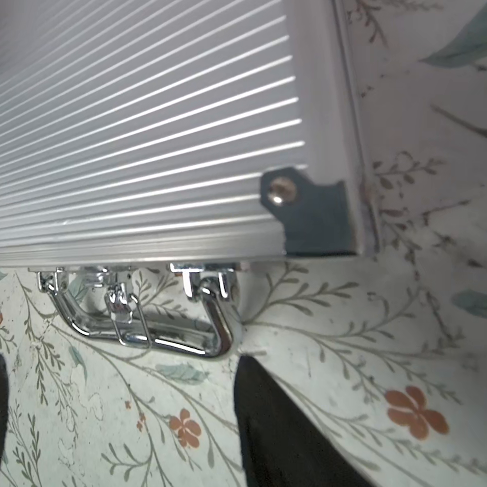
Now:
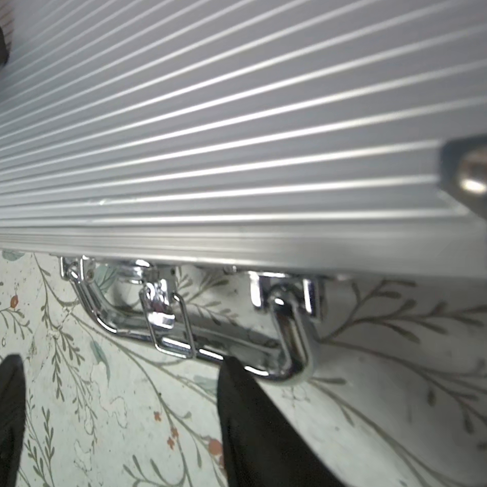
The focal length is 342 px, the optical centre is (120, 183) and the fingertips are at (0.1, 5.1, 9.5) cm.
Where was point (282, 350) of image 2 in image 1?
[214, 332]
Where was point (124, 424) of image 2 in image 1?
[101, 416]
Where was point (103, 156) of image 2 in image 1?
[64, 187]
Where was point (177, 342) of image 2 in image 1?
[137, 336]
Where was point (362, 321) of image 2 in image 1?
[274, 303]
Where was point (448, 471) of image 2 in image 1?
[335, 411]
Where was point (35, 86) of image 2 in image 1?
[8, 125]
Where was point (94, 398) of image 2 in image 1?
[74, 397]
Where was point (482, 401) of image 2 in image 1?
[353, 353]
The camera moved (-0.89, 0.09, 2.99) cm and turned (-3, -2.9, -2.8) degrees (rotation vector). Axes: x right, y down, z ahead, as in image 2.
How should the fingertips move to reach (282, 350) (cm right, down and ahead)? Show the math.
Same point in image 1: (214, 332)
Lens distortion: small
Without the rotation = (214, 332) rotated by (3, 2.9, 2.8) degrees = (224, 318)
Parallax in x = 224 − 282 = -58 px
Pixels from centre = 224 − 120 = 104 px
Depth = (focal length × move right − pixels from centre × move ahead) / parallax = (342 × (-0.89) − 104 × 2.99) / (-58) = (-304.38 − 310.96) / (-58) = -615.34 / (-58) = 10.6 cm
Right of the camera ≈ 5.0 cm
Down from the camera ≈ 4.8 cm
Offset = (right, down, depth) − fingertips = (5.0, 4.8, 10.6) − (0.1, 5.1, 9.5) = (4.9, -0.3, 1.1) cm
Would closing now pinch that exact spot? maybe
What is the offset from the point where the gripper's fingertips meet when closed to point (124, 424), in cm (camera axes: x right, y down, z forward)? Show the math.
Same point in image 1: (101, 416)
Lens distortion: small
Without the rotation = (101, 416) rotated by (3, 2.9, 2.8) degrees = (108, 389)
Parallax in y = 389 − 424 = -35 px
Pixels from centre = 389 − 183 = 206 px
Depth = (focal length × move down − pixels from centre × move ahead) / parallax = (342 × 0.09 − 206 × 2.99) / (-35) = (30.78 − 615.94) / (-35) = -585.16 / (-35) = 16.7 cm
Right of the camera ≈ 0.2 cm
Down from the camera ≈ 11.0 cm
Offset = (right, down, depth) − fingertips = (0.2, 11.0, 16.7) − (0.1, 5.1, 9.5) = (0.1, 5.9, 7.2) cm
Would closing now pinch that exact spot? no
